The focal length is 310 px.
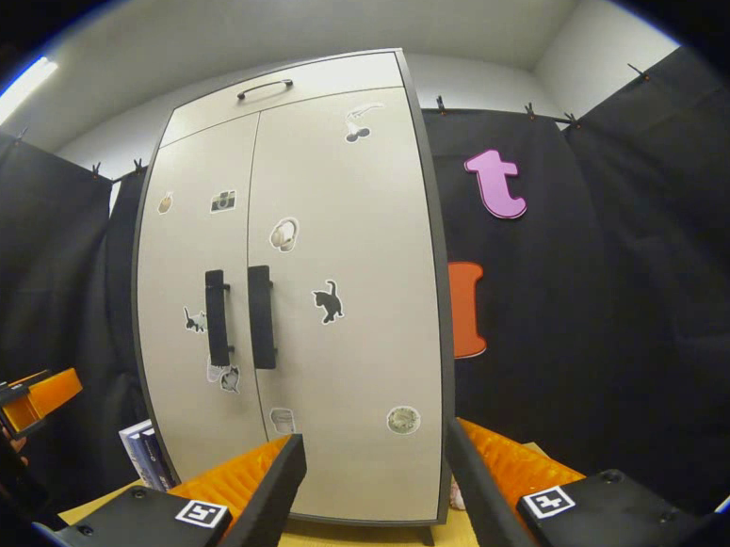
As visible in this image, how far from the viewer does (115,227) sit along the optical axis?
3.088ft

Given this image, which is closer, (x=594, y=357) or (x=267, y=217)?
(x=267, y=217)

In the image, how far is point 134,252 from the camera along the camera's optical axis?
443 mm

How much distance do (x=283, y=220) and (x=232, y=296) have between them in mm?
142

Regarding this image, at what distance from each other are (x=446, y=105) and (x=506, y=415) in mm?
1392

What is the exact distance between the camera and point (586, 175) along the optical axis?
82.9cm

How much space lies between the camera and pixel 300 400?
1.207 ft

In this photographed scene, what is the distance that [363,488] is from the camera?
342mm

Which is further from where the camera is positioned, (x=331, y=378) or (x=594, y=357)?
(x=594, y=357)

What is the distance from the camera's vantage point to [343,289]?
14.91 inches

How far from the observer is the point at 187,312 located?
15.99 inches

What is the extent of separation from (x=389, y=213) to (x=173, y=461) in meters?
0.633

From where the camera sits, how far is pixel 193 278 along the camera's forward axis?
16.25 inches

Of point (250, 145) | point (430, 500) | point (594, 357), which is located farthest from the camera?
point (594, 357)

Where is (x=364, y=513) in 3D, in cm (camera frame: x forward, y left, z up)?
(33.8, 0.0, -43.9)

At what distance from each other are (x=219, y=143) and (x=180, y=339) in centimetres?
39.1

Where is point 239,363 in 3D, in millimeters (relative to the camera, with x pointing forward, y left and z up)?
(383, 180, -143)

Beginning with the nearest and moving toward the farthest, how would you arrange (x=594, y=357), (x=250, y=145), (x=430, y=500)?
1. (x=430, y=500)
2. (x=250, y=145)
3. (x=594, y=357)

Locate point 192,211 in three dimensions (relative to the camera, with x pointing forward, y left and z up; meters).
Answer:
(0.433, 0.285, 0.125)

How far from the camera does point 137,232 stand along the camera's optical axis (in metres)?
0.447

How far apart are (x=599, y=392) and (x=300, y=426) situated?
1.000 meters

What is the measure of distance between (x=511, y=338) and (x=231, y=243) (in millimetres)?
835

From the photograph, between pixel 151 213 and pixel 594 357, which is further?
pixel 594 357
